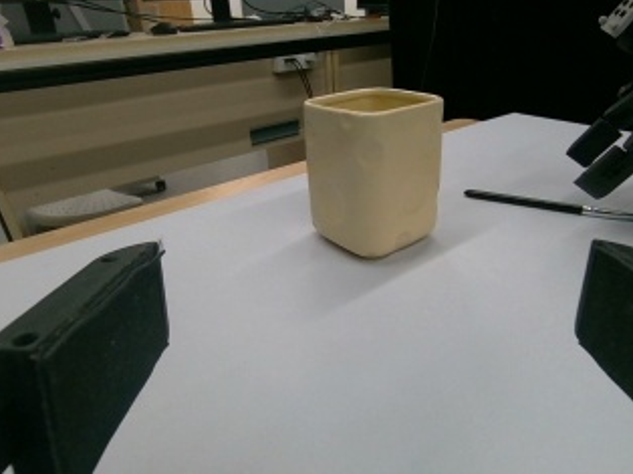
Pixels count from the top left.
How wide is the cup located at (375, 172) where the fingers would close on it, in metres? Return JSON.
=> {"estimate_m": 0.098}
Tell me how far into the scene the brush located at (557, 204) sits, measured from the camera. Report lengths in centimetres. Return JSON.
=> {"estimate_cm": 38.3}
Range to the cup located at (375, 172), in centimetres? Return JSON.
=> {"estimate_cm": 28.9}
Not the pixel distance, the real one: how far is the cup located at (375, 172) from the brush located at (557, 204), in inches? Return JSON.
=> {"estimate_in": 7.7}
